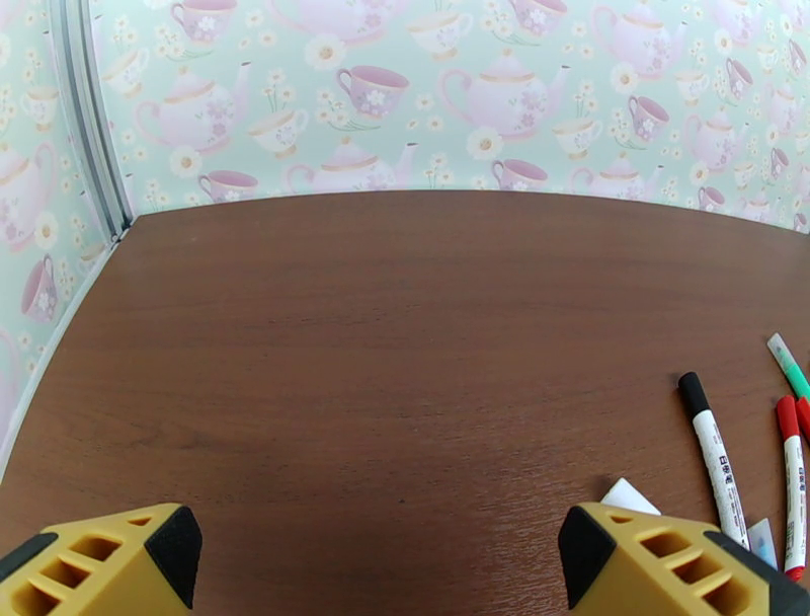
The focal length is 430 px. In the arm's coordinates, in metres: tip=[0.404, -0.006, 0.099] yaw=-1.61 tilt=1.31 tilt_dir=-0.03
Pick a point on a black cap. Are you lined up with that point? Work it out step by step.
Black cap: pixel (690, 388)
Going straight down, the gripper lands at: (391, 597)
Offset right in the picture ≈ 0.188 m
Offset up in the picture ≈ 0.093 m
Picture right, in the arm's axes = (cos(yaw), sin(yaw)) = (cos(-1.61), sin(-1.61)) = (-0.039, -0.999)
Picture up, in the arm's axes = (-sin(yaw), cos(yaw)) = (0.999, -0.039)
Move = offset right × picture right + offset up × picture up = 0.188 × (-0.039, -0.999) + 0.093 × (0.999, -0.039) = (0.086, -0.191) m
Goal = tip + move = (0.404, -0.006) + (0.086, -0.191) = (0.490, -0.197) m
Distance to move = √(0.086² + (-0.191)²) = 0.209 m
Lined up (within 0.02 m)? 0.209 ≥ 0.02, so no
